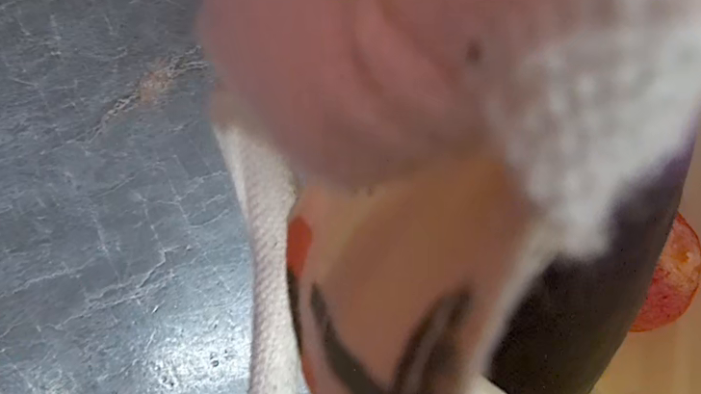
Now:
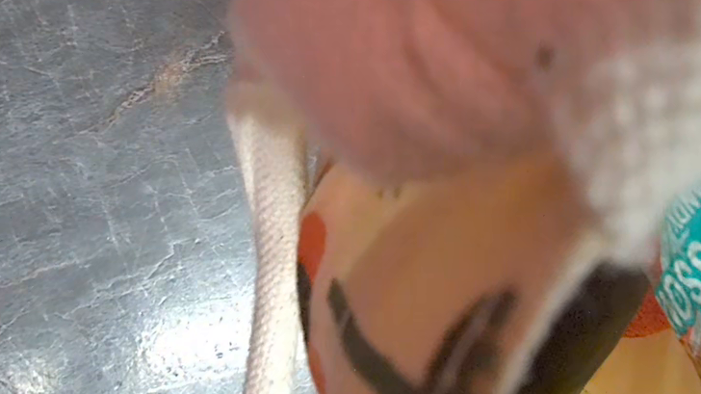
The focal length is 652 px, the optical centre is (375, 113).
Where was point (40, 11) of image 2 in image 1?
[23, 21]
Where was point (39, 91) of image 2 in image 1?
[25, 102]
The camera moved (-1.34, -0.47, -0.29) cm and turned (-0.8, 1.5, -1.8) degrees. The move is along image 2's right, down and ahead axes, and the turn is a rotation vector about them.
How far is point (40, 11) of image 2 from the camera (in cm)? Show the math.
Match in image 1: (23, 21)
Lens distortion: small
Without the rotation = (23, 21) rotated by (0.8, -1.5, 1.8) degrees = (3, -1)
Disparity in x = 3 - 40 = -37 px
Pixels from centre = 3 - 375 = -372 px
Depth = (focal length * move right - pixels from centre * move ahead) / disparity = (652 * (-1.34) - (-372) * (-0.29)) / (-37) = (-873.68 - 107.88) / (-37) = -981.56 / (-37) = 26.5 cm
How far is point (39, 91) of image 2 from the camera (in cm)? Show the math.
Match in image 1: (25, 102)
Lens distortion: small
Without the rotation = (25, 102) rotated by (0.8, -1.5, 1.8) degrees = (3, 81)
Disparity in x = 3 - 39 = -36 px
Pixels from centre = 3 - 375 = -372 px
Depth = (focal length * move right - pixels from centre * move ahead) / disparity = (652 * (-1.34) - (-372) * (-0.29)) / (-36) = (-873.68 - 107.88) / (-36) = -981.56 / (-36) = 27.3 cm
